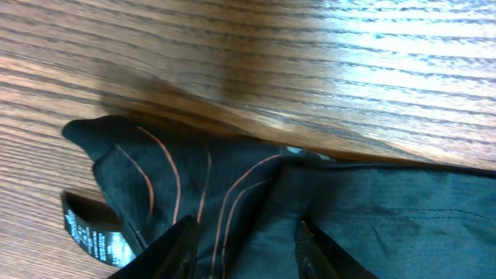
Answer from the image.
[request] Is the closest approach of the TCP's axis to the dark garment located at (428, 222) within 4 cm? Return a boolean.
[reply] false
